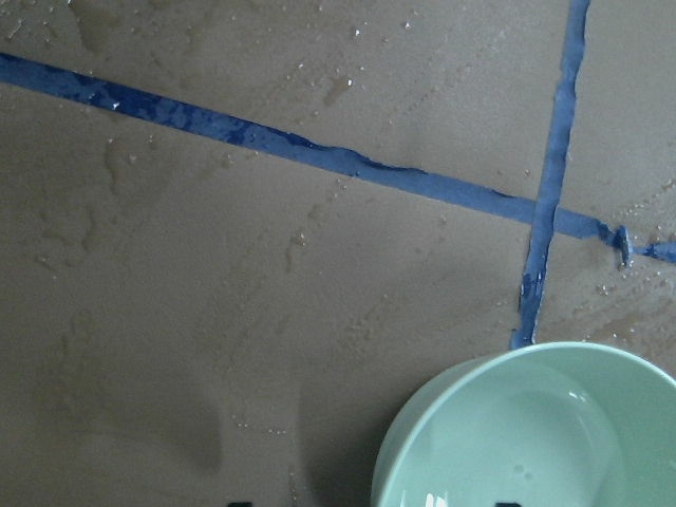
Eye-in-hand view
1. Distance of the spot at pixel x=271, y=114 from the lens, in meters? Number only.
0.181
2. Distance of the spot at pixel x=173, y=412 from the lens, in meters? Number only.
0.170
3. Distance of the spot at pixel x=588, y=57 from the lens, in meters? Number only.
0.206
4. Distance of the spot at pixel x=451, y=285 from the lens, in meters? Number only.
0.190
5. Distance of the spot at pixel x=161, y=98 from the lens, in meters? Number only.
0.175
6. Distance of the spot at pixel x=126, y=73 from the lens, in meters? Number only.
0.173
